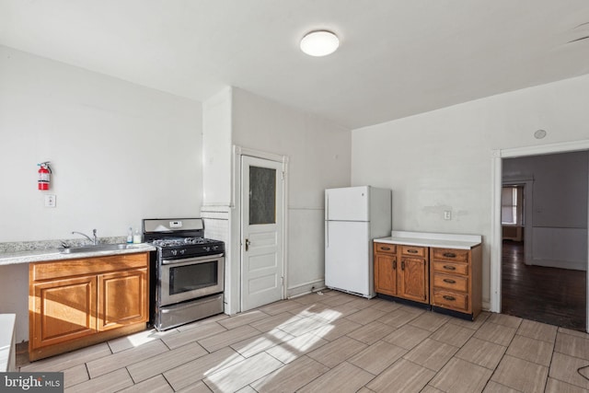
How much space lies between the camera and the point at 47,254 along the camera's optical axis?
252 cm

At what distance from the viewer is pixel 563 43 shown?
8.52ft

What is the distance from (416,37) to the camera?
2510 millimetres

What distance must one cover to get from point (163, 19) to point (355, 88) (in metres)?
2.22

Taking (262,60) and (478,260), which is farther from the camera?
(478,260)

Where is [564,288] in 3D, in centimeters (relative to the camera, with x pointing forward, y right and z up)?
(468, 436, -149)

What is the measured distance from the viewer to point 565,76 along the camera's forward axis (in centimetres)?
323

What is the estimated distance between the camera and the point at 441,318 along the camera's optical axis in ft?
11.4

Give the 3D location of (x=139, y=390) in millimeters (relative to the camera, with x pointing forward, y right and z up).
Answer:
(2066, -1107, -1386)

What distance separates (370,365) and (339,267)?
6.77ft

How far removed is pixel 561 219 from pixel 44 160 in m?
9.06

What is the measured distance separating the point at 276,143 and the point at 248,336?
246 cm

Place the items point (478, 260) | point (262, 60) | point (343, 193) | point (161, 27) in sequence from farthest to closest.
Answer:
1. point (343, 193)
2. point (478, 260)
3. point (262, 60)
4. point (161, 27)

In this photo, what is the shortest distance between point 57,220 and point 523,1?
4.41 metres

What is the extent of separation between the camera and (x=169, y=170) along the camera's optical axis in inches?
145

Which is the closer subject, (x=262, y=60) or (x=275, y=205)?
(x=262, y=60)

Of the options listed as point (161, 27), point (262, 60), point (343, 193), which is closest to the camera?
point (161, 27)

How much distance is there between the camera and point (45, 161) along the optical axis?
9.41 feet

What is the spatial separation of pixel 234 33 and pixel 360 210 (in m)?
2.78

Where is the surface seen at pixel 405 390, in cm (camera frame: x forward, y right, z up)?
(211, 81, -142)

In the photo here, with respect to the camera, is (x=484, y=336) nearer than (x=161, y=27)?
No

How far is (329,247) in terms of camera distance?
4.60 m

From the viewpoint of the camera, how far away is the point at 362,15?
7.30 feet
